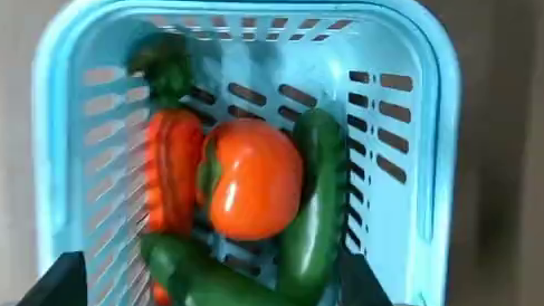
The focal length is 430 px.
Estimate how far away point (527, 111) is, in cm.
35.2
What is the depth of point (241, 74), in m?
0.349
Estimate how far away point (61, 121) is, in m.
0.204
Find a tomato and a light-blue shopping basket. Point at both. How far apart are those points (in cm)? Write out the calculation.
Tomato: pixel (250, 171), depth ≈ 28.3 cm
Light-blue shopping basket: pixel (359, 53), depth ≈ 29.2 cm
Offset across the image ≈ 10.8 cm
Depth offset = 29.2 − 28.3 = 0.9 cm
Total distance = √(offset across the image² + depth offset²) = √(10.8² + 0.9²) = 10.8 cm
